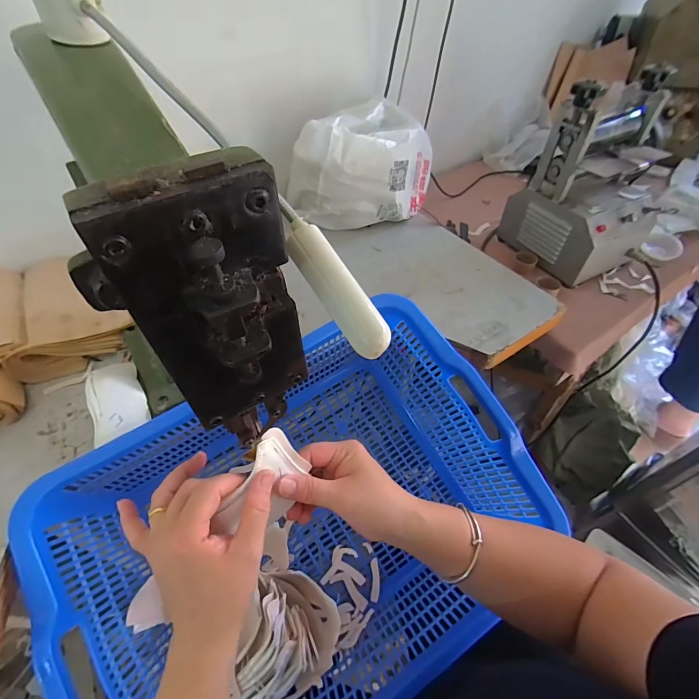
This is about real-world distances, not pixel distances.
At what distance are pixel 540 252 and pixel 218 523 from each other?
723 mm

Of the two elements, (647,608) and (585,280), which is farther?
(585,280)

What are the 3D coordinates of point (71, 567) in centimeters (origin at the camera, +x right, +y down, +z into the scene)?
(-30.8, 24.1, 40.7)

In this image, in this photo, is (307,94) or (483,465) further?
(307,94)

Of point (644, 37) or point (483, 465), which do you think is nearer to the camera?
point (483, 465)

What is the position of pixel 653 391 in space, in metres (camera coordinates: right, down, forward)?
(0.932, 0.127, 1.124)

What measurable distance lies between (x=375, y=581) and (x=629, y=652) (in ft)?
1.073

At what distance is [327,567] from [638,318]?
709mm

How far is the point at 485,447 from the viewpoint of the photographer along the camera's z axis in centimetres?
50.8

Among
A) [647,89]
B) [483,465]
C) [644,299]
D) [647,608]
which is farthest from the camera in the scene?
[644,299]

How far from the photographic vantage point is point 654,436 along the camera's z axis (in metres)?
1.175

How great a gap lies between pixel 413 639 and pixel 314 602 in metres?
0.138

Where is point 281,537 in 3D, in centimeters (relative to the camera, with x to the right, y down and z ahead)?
(-9.6, 26.4, 51.5)

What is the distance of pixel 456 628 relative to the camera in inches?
16.23

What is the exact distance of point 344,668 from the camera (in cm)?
44.3

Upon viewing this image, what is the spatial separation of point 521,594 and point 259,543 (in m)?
0.230

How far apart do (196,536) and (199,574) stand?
0.076 ft

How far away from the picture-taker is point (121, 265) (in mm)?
138

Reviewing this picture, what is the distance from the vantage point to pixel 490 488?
0.530 meters

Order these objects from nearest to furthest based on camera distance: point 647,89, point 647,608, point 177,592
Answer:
point 177,592 < point 647,608 < point 647,89

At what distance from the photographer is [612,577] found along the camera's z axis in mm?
308

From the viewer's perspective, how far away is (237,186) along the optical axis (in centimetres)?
14.6

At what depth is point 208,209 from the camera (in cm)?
14.5
